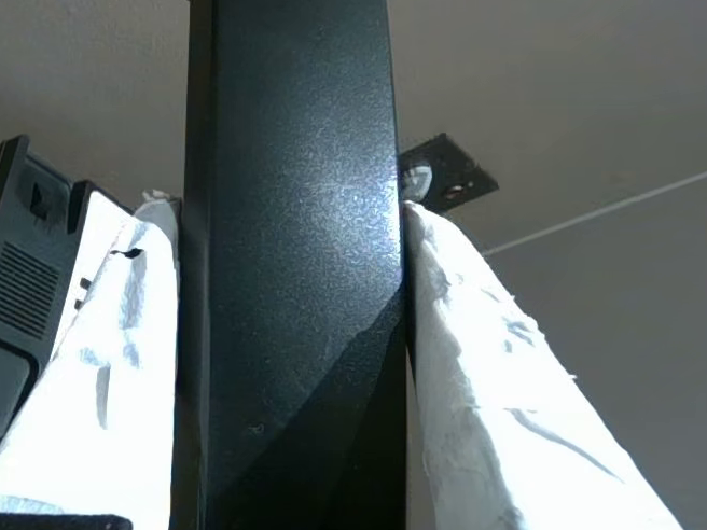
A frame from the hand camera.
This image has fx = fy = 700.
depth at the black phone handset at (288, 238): 4 inches
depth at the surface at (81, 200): 19 inches
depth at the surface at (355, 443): 4 inches
